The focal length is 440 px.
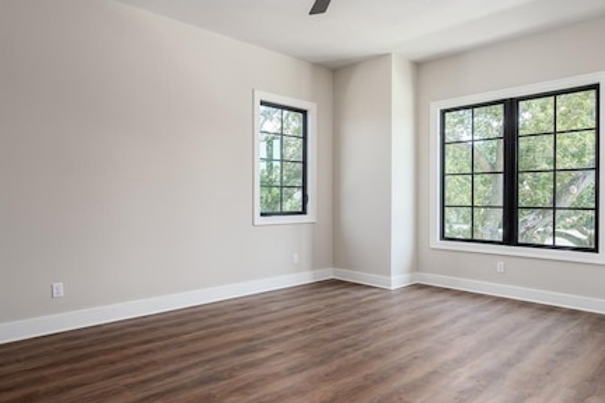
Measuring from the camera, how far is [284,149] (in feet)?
18.4

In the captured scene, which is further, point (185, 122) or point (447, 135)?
point (447, 135)

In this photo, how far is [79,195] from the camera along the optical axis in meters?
3.78

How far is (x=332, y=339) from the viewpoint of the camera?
138 inches

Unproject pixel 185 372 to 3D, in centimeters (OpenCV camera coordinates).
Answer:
(-76, 111, 286)

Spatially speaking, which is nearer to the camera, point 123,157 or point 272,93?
point 123,157

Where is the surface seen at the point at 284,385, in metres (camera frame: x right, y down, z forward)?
(-0.10, 1.11, 2.65)

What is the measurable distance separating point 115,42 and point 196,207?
1.73 meters

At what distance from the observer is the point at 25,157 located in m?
3.52

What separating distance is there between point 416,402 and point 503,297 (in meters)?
2.96

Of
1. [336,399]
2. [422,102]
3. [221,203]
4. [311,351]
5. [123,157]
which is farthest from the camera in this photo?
[422,102]

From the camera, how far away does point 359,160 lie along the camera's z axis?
18.8ft

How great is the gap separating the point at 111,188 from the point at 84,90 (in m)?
0.87

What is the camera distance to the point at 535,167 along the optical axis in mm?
4781

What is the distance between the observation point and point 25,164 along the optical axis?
351 centimetres

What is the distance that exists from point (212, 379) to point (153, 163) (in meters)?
2.29

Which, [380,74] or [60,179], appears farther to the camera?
[380,74]

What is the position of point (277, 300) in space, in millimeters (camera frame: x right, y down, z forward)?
(-264, 1077, 4797)

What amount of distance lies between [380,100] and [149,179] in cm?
297

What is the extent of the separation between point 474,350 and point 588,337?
1.06m

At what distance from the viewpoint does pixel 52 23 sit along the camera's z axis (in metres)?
3.65

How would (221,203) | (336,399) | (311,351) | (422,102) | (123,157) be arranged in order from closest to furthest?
(336,399) < (311,351) < (123,157) < (221,203) < (422,102)

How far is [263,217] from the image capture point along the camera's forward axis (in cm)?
527
